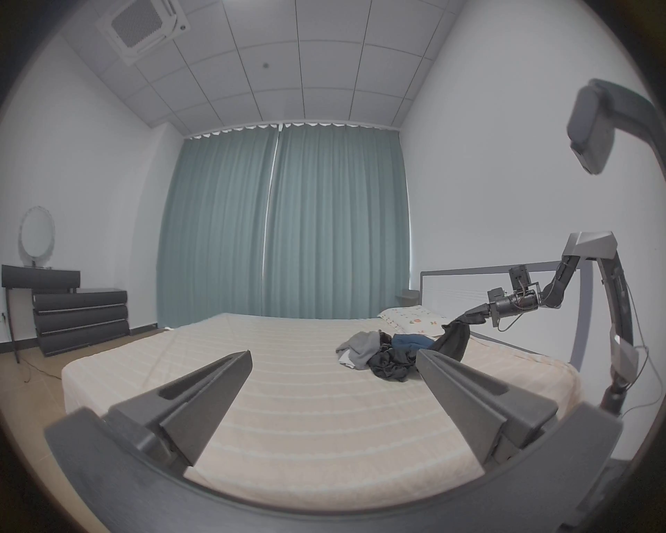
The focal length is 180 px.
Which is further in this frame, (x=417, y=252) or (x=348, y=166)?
(x=348, y=166)

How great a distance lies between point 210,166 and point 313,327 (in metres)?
2.487

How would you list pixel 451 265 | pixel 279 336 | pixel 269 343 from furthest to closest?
pixel 451 265 → pixel 279 336 → pixel 269 343

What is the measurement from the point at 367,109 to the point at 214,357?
2.857 metres

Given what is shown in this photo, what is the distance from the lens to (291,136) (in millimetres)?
2067

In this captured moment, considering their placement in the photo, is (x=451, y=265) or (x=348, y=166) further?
(x=348, y=166)

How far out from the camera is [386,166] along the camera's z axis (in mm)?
2103

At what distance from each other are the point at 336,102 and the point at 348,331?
8.303ft

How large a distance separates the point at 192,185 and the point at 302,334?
8.104 ft

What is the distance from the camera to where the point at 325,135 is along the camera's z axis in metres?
2.091

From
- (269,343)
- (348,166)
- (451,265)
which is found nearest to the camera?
(269,343)

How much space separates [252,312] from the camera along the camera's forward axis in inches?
74.52

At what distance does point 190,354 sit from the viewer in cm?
64.5

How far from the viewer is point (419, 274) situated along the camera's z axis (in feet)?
5.943

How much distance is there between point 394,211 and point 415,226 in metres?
0.329

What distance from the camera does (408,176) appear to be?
6.629 ft

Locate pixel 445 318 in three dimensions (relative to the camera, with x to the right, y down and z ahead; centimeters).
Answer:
(79.5, 37.0, 110.8)

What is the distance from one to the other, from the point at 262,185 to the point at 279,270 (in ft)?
3.513

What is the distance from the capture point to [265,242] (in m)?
1.951

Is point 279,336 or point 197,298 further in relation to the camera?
point 197,298

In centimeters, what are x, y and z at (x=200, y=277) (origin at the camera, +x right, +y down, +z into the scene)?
(-160.0, 13.4, 188.9)

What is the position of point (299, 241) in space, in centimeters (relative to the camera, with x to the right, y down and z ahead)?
(-36.1, -27.6, 197.2)

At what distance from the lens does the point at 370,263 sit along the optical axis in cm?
201.1
